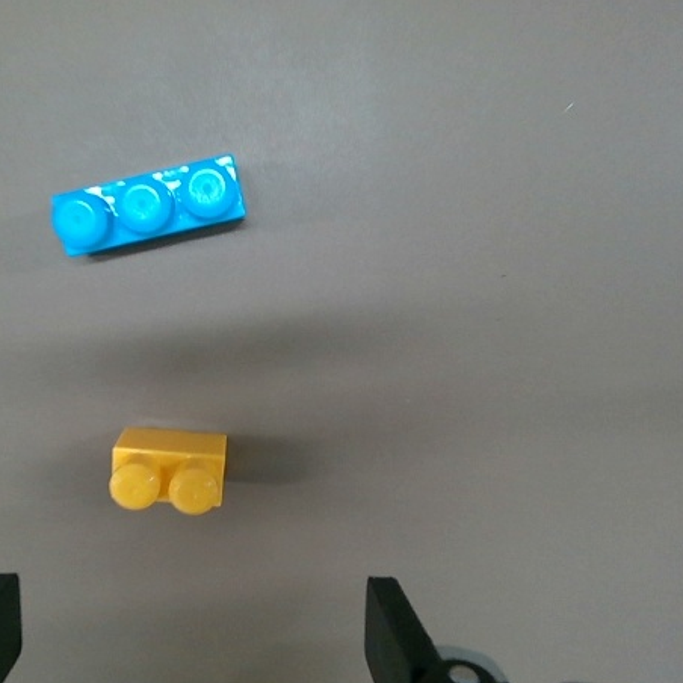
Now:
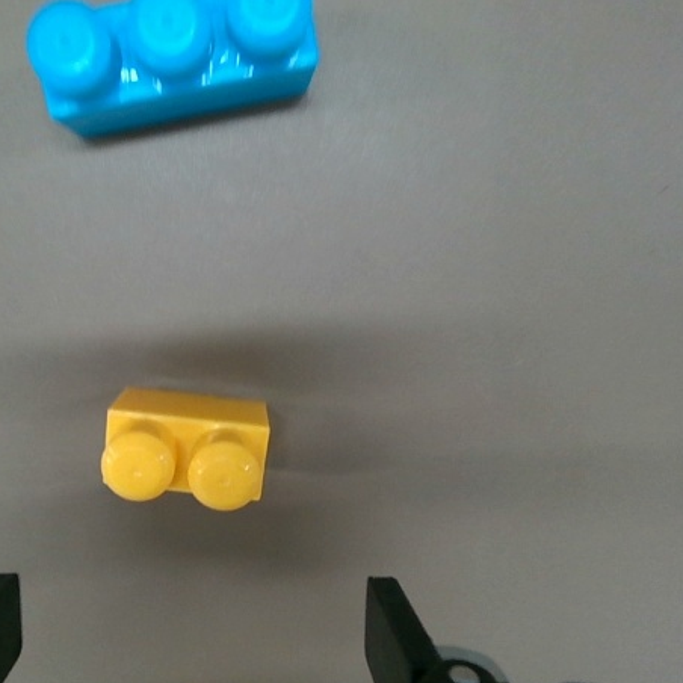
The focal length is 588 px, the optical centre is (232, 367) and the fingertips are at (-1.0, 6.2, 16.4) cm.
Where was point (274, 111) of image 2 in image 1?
[221, 233]
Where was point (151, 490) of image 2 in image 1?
[144, 502]
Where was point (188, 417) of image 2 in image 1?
[168, 451]
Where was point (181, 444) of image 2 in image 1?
[164, 469]
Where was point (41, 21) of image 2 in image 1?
[59, 209]
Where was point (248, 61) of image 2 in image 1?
[199, 219]
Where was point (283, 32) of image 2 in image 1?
[218, 205]
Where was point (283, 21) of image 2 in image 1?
[217, 199]
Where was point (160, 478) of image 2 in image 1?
[150, 493]
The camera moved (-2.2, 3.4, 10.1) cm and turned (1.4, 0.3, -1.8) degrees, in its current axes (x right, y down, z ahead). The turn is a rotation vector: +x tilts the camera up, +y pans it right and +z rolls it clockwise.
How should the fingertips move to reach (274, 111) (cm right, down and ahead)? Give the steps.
Same point in image 1: (221, 233)
Lens distortion: small
Corrected for the turn = (221, 233) rotated by (-1.4, -0.3, 1.8) degrees = (222, 248)
Shift in y = 248 - 111 = 137 px
Pixels from centre = 248 - 367 = -119 px
Depth = (focal length * move down - pixels from centre * move ahead) / shift = (588 * 3.4 - (-119) * 10.1) / 137 = (1999.2 - (-1201.9)) / 137 = 3201.1 / 137 = 23.4 cm
Right of the camera = (x - centre x) * depth / focal length = (274 - 232) * 23.4 / 588 = 1.7 cm
Down from the camera = (y - centre y) * depth / focal length = (111 - 367) * 23.4 / 588 = -10.2 cm
From the fingertips = (right, down, depth) - fingertips = (1.7, -10.2, 23.4) - (-1.0, 6.2, 16.4) = (2.7, -16.4, 7.0) cm
Would closing now pinch that exact spot? no
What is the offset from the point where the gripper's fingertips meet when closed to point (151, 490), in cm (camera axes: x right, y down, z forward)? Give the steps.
Same point in image 1: (144, 502)
Lens distortion: small
Corrected for the turn = (144, 502) rotated by (-1.4, -0.3, 1.8) degrees = (136, 514)
Shift in y = 514 - 490 = 24 px
Pixels from centre = 514 - 367 = 147 px
Depth = (focal length * move down - pixels from centre * move ahead) / shift = (588 * 3.4 - 147 * 10.1) / 24 = (1999.2 - 1484.7) / 24 = 514.5 / 24 = 21.4 cm
Right of the camera = (x - centre x) * depth / focal length = (151 - 232) * 21.4 / 588 = -2.9 cm
Down from the camera = (y - centre y) * depth / focal length = (490 - 367) * 21.4 / 588 = 4.5 cm
From the fingertips = (right, down, depth) - fingertips = (-2.9, 4.5, 21.4) - (-1.0, 6.2, 16.4) = (-1.9, -1.7, 5.0) cm
Would closing now pinch that exact spot? no
